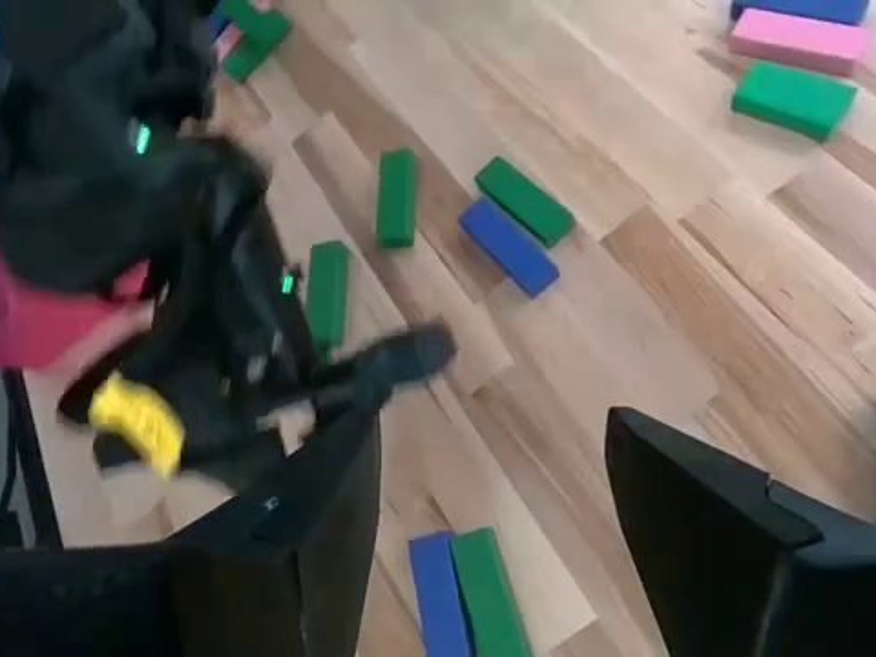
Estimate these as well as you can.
Would the gripper still be short of the green block at pixel (x=791, y=97) after advancing 8 in in the direction it points? -> yes
how far r the fingers from the blue block at pixel (x=519, y=254)
Measure in inches. Round it. -> 11
Would the jaws have to travel up or down in the wrist-cam image to be aimed directly at the green block at pixel (x=791, y=97)? -> up
Give me the side offset to the green block at pixel (x=791, y=97), measured from the fingertips. Measure in inches. Round it. Use signs: + is right. -> +7
